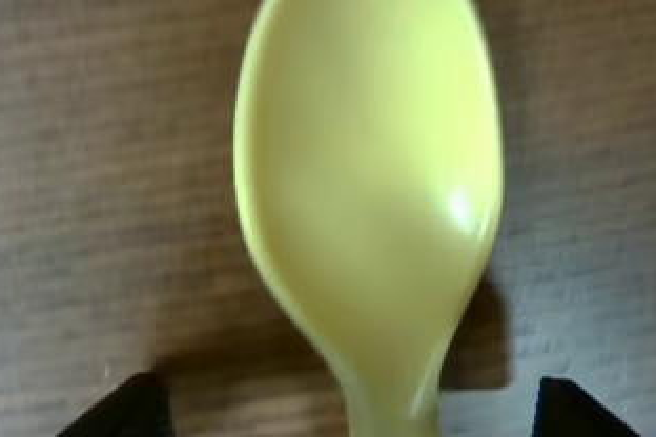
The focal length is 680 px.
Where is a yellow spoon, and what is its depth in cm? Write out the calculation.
Location: (369, 135)
Opposite edges: (244, 226), (497, 226)
Size in pixels = 497 - 244 = 253 px
Actual size ≈ 3.2 cm
Distance from the camera = focal length * actual size / size in pixels = 680 * 3.2 / 253 = 8.6 cm
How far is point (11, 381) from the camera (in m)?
0.093
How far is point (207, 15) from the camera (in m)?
0.085
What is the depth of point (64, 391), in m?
0.095
